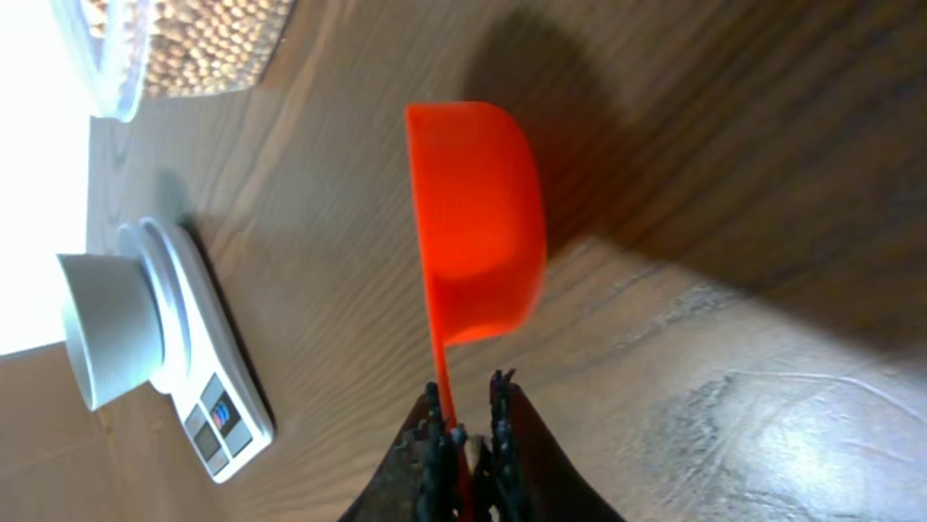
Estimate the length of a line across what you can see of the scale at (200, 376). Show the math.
Real size ≈ 20.4 cm
Edges: (136, 224), (240, 469)
Size in pixels = √((240 − 136)² + (469 − 224)²) = 266 px
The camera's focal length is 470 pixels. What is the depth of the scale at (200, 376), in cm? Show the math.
Depth = focal length × real size / size in pixels = 470 × 20.4 / 266 = 36.0 cm
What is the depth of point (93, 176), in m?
0.61
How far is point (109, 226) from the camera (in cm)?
59.7
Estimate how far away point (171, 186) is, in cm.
39.1
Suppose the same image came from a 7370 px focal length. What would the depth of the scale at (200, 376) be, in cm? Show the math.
Depth = focal length × real size / size in pixels = 7370 × 20.4 / 266 = 565.2 cm
